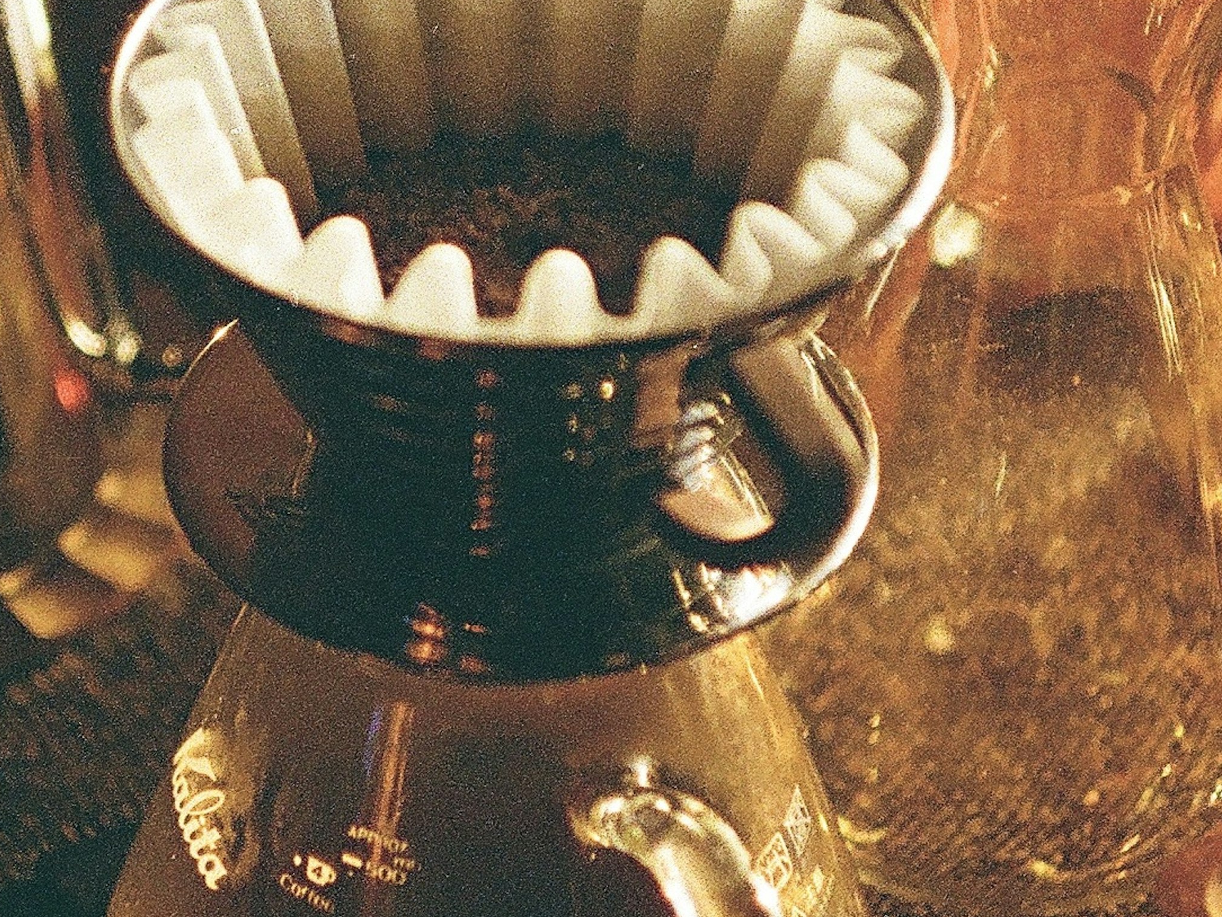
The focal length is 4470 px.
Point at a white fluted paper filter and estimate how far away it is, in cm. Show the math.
Position in the image: (515, 72)
Endpoints: (122, 92), (927, 105)
Apparent span = √((927 − 122)² + (105 − 92)²) = 805 px
True span ≈ 10.9 cm
Depth = focal length × true span ÷ apparent span = 4470 × 10.9 ÷ 805 = 60.5 cm
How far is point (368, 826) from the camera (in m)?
0.63
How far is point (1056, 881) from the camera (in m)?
0.74
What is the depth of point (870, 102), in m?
0.58
